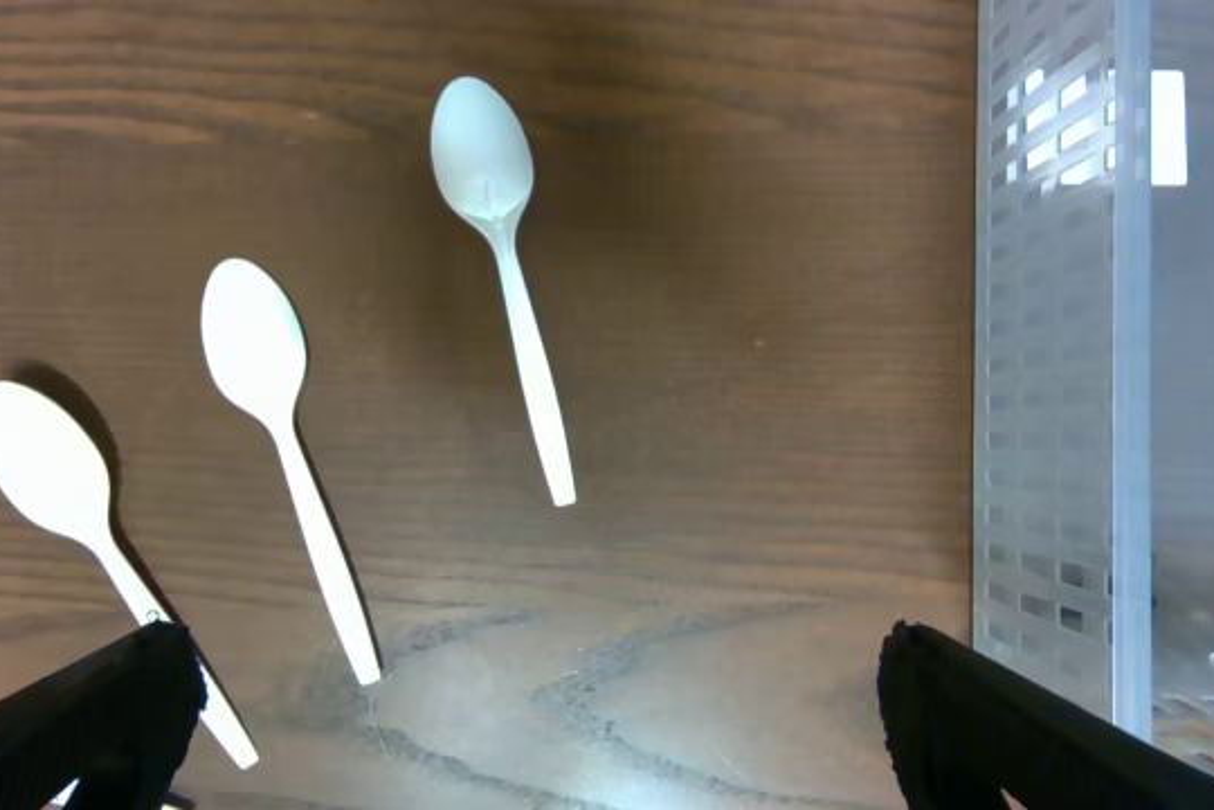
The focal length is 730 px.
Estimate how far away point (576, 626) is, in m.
0.273
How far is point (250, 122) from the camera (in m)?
0.283
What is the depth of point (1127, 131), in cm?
19.5
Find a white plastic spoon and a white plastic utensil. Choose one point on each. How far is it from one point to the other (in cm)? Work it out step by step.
White plastic spoon: at (41, 453), depth ≈ 26.9 cm
White plastic utensil: at (482, 156), depth ≈ 27.8 cm
Difference across the image ≈ 19.8 cm
Depth difference = 27.8 − 26.9 = 0.9 cm
Distance = √(difference across the image² + depth difference²) = √(19.8² + 0.9²) = 19.8 cm
